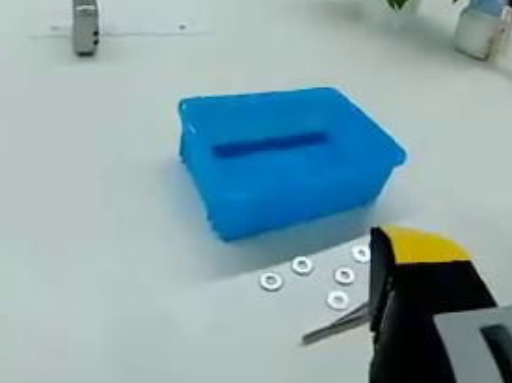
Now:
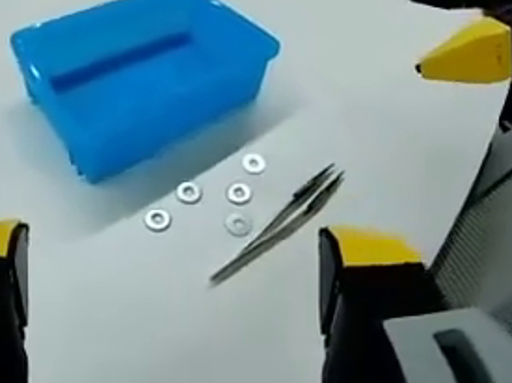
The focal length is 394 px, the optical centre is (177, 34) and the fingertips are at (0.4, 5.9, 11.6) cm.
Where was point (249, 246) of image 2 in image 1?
[342, 318]
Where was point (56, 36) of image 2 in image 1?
[217, 111]
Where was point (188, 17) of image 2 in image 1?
[329, 120]
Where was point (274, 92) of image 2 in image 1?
[393, 196]
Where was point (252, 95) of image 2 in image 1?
[373, 195]
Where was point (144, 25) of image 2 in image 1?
[290, 118]
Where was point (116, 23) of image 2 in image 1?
[268, 112]
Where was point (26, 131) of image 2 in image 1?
[172, 187]
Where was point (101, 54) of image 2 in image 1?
[251, 136]
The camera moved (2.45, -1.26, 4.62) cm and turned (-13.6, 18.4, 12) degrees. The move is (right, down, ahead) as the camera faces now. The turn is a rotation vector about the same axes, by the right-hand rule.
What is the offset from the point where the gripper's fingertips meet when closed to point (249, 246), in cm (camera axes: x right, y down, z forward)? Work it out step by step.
In image 1: (342, 318)
Lens distortion: too large to triangulate
Depth by eye ≈ 20.5 cm
Right of the camera ≈ 4.2 cm
Down from the camera ≈ 12.5 cm
Offset = (right, down, depth) - fingertips = (4.2, 12.5, 20.5) - (0.4, 5.9, 11.6) = (3.8, 6.6, 8.9) cm
Between the fingers? no
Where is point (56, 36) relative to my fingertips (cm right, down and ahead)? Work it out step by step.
In image 1: (217, 111)
Lens distortion: too large to triangulate
Depth by eye ≈ 29.3 cm
Right of the camera ≈ -9.3 cm
Down from the camera ≈ 0.1 cm
Offset = (right, down, depth) - fingertips = (-9.3, 0.1, 29.3) - (0.4, 5.9, 11.6) = (-9.7, -5.8, 17.7) cm
Between the fingers? no
